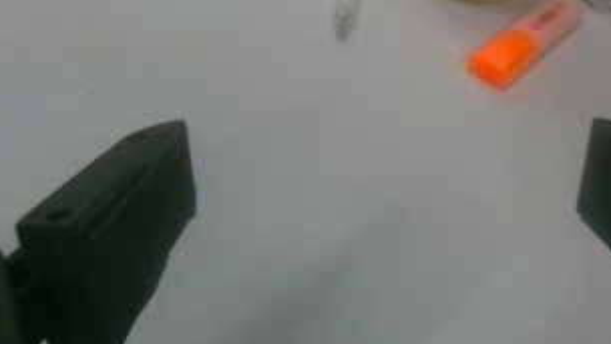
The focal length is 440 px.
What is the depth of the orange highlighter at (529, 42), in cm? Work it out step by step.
Real size ≈ 2.5 cm
Edge pixels: (513, 23), (541, 55)
Apparent size = √((541 - 513)² + (55 - 23)²) = 43 px
Depth = focal length · real size / apparent size = 440 · 2.5 / 43 = 25.6 cm
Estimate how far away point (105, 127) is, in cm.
18.3
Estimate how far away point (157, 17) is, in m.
0.24
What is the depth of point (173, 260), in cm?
14.8
